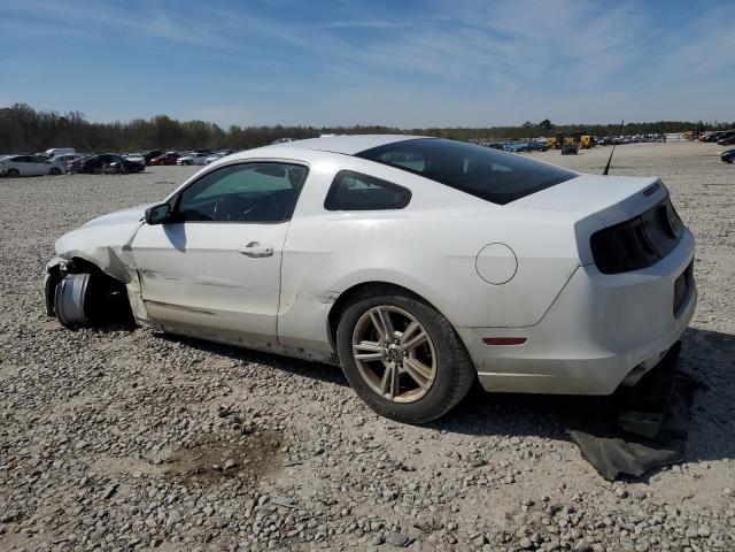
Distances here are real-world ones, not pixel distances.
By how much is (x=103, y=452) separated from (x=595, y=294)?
263cm

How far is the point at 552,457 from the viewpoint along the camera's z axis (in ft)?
9.29

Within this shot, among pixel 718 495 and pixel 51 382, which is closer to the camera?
pixel 718 495

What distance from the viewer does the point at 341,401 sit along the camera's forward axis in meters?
3.53

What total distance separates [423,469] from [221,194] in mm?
2481

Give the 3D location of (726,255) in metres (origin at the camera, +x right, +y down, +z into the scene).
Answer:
(4.10, -0.23, 6.59)

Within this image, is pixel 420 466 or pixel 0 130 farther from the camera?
pixel 0 130

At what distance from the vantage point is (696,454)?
2.75 metres

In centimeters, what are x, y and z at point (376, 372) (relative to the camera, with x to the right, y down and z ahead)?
(5, 55, 330)

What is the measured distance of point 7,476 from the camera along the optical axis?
9.52 feet

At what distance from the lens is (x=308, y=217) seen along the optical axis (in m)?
3.39

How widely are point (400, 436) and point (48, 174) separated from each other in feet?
141

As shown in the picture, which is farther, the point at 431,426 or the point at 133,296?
the point at 133,296

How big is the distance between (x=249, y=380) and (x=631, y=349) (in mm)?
2396

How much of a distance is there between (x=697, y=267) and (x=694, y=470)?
4.10m

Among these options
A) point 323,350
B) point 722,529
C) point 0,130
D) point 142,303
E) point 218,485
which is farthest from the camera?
point 0,130

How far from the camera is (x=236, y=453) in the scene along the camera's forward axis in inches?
119

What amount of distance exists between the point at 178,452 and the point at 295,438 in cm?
62

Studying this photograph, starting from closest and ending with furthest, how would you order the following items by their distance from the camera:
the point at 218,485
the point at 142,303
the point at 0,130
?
the point at 218,485 → the point at 142,303 → the point at 0,130

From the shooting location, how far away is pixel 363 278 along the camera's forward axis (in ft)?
10.1

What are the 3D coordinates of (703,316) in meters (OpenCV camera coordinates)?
(2.64, 0.32, 4.54)

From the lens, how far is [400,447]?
299 cm

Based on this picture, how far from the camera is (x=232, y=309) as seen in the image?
3744mm
